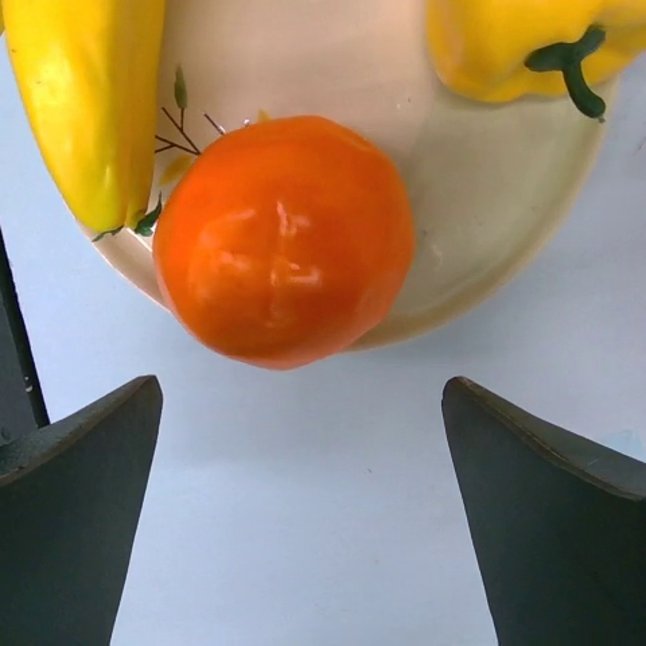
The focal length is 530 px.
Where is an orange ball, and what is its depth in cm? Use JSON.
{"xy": [283, 240], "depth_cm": 14.4}
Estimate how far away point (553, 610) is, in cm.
8.5
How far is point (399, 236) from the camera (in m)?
0.165
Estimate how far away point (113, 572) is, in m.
0.115
